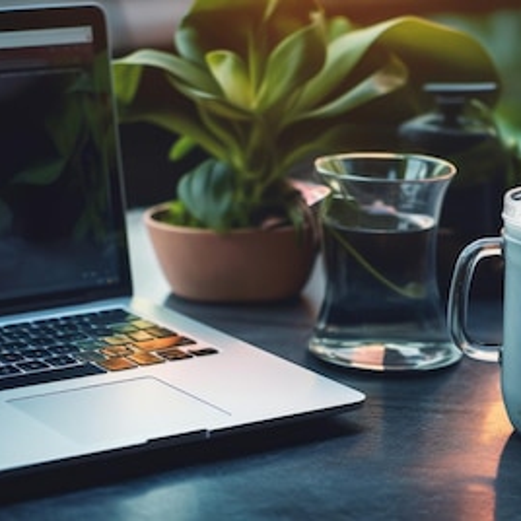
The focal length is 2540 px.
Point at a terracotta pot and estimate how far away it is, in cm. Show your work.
Location: (232, 261)
Edges: (156, 253), (310, 269)
Span in pixels = √((310 − 156)² + (269 − 253)²) = 155 px
True span ≈ 10.4 cm
Distance from the camera = focal length × true span / span in pixels = 2540 × 10.4 / 155 = 170.4 cm
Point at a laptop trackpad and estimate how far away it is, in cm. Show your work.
Location: (121, 411)
Edges: (12, 403), (226, 415)
Span in pixels = √((226 − 12)² + (415 − 403)²) = 214 px
True span ≈ 12.0 cm
Distance from the camera = focal length × true span / span in pixels = 2540 × 12.0 / 214 = 142.4 cm
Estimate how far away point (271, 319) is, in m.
1.675
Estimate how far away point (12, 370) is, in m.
1.491
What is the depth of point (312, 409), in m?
1.436
